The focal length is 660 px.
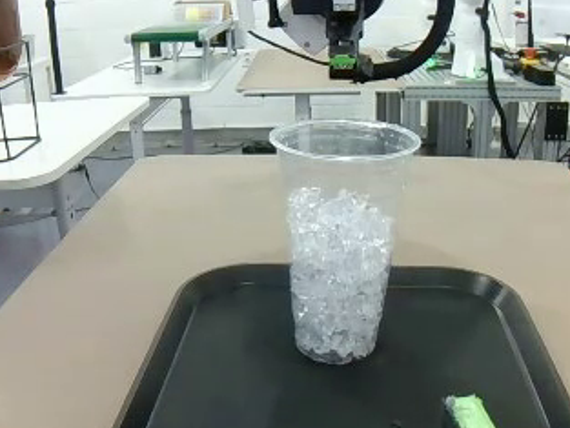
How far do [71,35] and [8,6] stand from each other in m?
3.120

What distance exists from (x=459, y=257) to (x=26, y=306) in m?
0.382

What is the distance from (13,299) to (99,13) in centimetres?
359.2

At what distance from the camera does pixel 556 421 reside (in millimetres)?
360

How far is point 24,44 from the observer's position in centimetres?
99.1

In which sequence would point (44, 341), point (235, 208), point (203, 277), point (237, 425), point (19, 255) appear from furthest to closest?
1. point (19, 255)
2. point (235, 208)
3. point (203, 277)
4. point (44, 341)
5. point (237, 425)

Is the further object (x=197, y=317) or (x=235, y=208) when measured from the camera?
(x=235, y=208)

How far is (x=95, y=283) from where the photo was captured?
1.767 feet

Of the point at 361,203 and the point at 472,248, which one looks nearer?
the point at 361,203

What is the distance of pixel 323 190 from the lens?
382 millimetres

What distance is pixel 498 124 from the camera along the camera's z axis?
261.1 cm

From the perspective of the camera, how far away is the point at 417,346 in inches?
17.58

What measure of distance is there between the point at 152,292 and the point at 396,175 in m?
0.240

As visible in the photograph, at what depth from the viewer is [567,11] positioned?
2327mm

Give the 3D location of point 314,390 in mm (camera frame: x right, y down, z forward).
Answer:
(19, 110, 400)

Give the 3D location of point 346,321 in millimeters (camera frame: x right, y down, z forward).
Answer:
(40, 68, 414)

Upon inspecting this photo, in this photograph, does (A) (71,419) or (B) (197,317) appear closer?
(A) (71,419)

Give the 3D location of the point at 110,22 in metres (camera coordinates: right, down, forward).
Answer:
(-1.041, -1.165, 3.763)

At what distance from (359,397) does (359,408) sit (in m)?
0.011

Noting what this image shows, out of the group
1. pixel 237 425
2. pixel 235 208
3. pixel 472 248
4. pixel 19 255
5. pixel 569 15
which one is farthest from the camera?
pixel 19 255

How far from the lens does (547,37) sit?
2.473 m

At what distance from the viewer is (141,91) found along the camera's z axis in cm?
227.1

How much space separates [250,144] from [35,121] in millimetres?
3081
